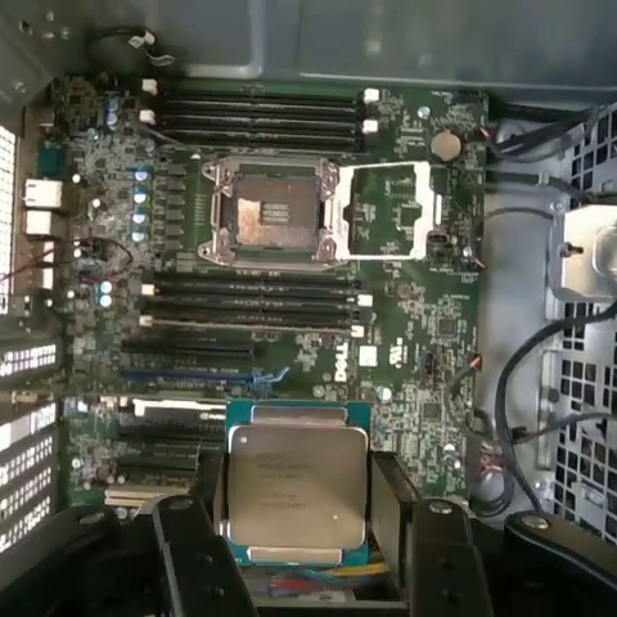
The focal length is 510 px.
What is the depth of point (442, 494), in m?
0.350
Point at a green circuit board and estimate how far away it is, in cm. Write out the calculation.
Position in the image: (383, 346)
Edges: (75, 289), (477, 281)
Size in pixels = sqrt((477 - 75)^2 + (289 - 281)^2) = 402 px
Real size: about 27.8 cm
Distance from the camera = focal length * real size / size in pixels = 510 * 27.8 / 402 = 35.3 cm
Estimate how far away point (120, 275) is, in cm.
35.0
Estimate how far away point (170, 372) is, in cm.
35.0
